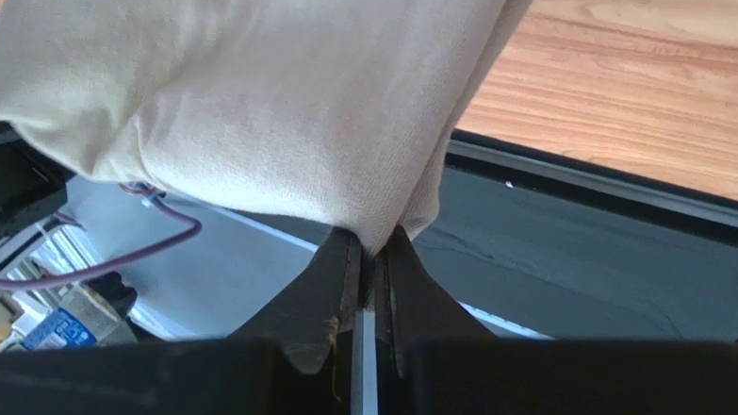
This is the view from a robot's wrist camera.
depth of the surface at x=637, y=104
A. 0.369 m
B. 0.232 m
B
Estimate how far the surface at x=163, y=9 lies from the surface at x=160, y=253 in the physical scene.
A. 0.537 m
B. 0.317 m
A
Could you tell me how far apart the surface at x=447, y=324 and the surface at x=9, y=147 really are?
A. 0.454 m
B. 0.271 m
A
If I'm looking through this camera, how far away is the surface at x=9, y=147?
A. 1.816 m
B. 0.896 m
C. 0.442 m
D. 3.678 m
C
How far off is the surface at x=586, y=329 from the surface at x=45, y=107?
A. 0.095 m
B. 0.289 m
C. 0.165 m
B
